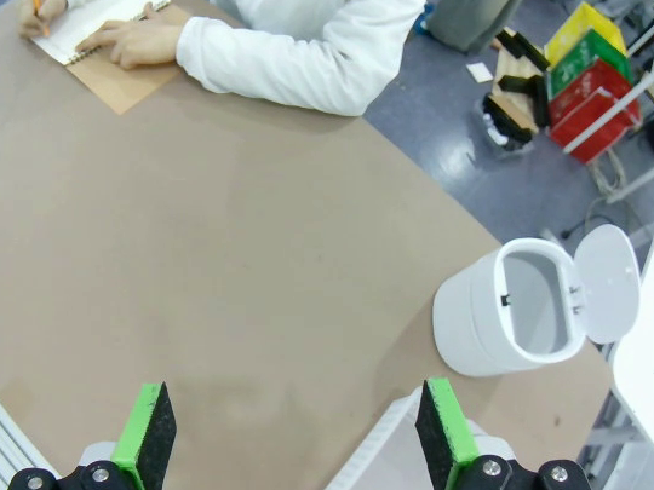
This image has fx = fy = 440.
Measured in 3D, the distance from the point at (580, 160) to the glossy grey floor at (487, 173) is 67.4 centimeters.
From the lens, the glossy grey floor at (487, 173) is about 180.6 centimeters away.
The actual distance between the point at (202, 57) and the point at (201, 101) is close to 6.3 centimeters.
